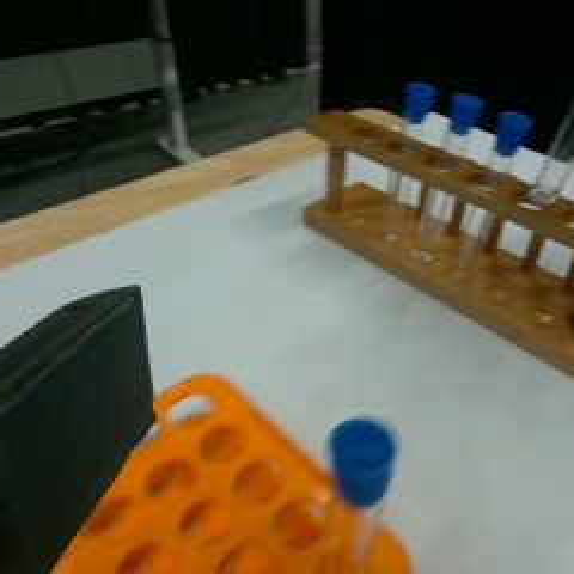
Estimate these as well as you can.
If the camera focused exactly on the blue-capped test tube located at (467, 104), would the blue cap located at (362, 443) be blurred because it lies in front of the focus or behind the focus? in front of the focus
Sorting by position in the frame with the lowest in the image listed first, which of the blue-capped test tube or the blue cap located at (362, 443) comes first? the blue cap
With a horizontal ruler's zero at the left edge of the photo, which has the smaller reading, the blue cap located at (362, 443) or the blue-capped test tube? the blue cap
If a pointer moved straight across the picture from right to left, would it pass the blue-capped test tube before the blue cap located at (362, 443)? yes
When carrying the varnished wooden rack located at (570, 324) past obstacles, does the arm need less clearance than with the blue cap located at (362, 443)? no
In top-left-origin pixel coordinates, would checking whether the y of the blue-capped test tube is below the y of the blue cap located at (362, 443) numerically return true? yes
